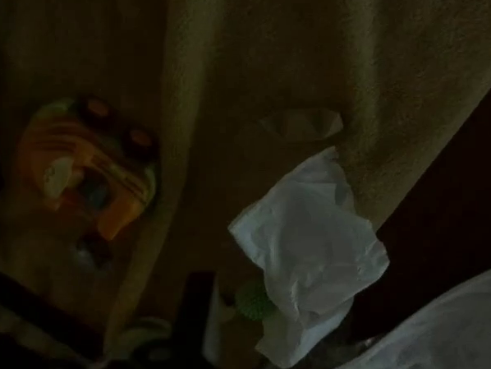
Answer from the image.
For my lab report, what is the width of the orange toy at [88, 167]?
0.116 m
How far is the white paper at [303, 237] from me, looking through this camera?
0.505 m
Distance of the orange toy at [88, 167] relative to the white paper at [303, 237]?
0.185 m
